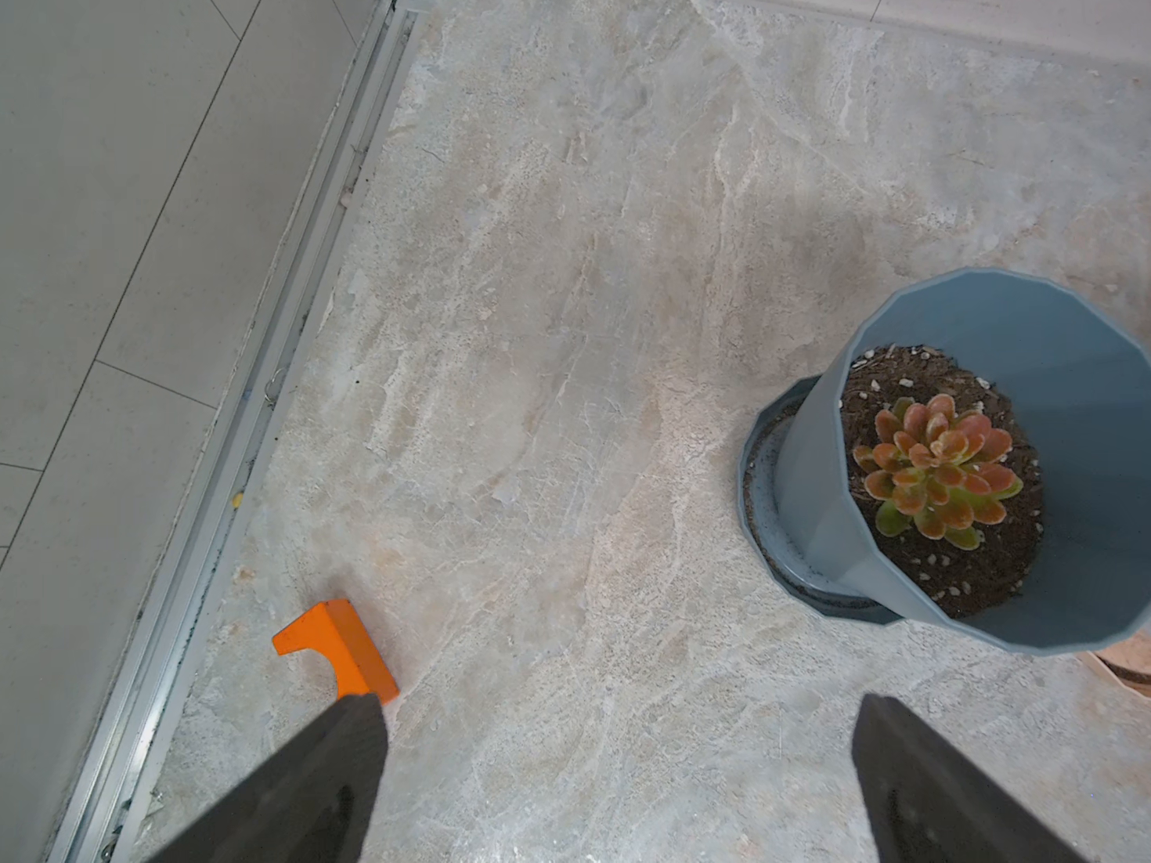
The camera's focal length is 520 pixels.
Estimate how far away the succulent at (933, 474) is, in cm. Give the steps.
Real size ~ 6.0 cm
Opposite edges: (902, 532), (970, 409)
Size in pixels = sqrt((970 - 902)**2 + (532 - 409)**2) = 141 px
Distance from the camera = focal length * real size / size in pixels = 520 * 6.0 / 141 = 22.1 cm
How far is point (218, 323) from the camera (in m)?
0.35
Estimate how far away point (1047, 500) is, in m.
0.25
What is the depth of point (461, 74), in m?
0.39
